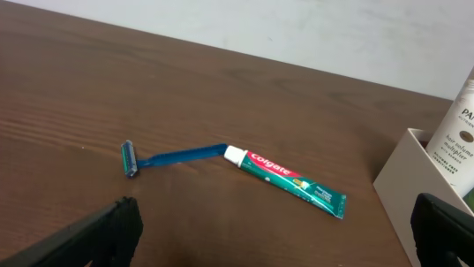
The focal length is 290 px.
Which lateral direction increases the gripper's distance from the tube seen at (289, 180)?
Left.
Gripper needs clearance from the razor seen at (161, 159). Right or left?
Right.
